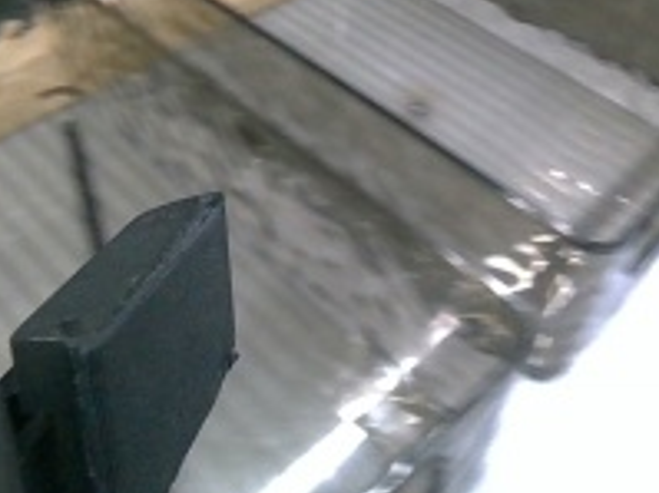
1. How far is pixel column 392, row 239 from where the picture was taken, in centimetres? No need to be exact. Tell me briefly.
The camera sees pixel column 392, row 239 at a depth of 20cm.
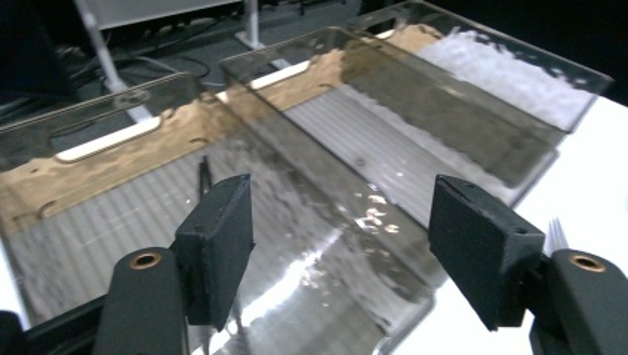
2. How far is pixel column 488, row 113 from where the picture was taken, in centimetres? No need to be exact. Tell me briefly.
The camera sees pixel column 488, row 113 at a depth of 28cm.
